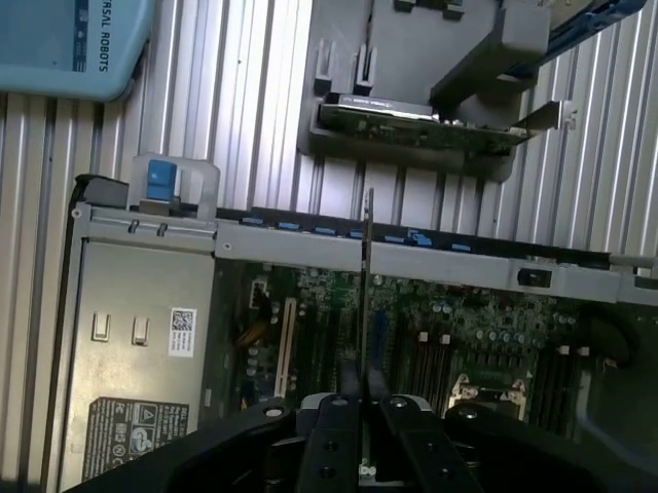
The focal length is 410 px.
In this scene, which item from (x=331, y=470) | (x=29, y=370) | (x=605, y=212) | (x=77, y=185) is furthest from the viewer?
(x=605, y=212)

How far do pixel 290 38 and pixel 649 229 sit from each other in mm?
408

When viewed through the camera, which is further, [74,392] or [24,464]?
[24,464]

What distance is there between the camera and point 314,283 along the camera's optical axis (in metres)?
0.362

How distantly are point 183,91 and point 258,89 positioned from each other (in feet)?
0.221

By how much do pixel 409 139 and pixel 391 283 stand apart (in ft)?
0.421

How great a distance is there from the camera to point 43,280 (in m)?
0.356

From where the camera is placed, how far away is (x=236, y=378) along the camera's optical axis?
356mm

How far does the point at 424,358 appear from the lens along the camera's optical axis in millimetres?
373

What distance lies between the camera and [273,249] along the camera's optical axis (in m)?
0.207

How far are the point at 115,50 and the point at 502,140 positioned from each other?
1.034 ft

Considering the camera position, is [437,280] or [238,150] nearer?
[437,280]

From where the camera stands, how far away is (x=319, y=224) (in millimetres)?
364

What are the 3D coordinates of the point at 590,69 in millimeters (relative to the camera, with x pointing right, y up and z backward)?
(264, 183, -402)

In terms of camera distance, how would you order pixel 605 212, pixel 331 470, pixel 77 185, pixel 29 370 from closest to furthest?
pixel 331 470, pixel 77 185, pixel 29 370, pixel 605 212

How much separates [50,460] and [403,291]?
277 mm

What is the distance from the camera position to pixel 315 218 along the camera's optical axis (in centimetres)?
36.2

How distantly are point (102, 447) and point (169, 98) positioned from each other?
0.287 metres

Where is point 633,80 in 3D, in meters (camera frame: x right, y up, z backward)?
(0.311, 0.174, -0.407)

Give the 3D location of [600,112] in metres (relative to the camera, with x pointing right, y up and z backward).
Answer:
(0.276, 0.141, -0.405)

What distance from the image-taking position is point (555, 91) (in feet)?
1.312

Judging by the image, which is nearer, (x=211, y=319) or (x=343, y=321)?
(x=211, y=319)

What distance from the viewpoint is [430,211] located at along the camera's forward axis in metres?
0.392
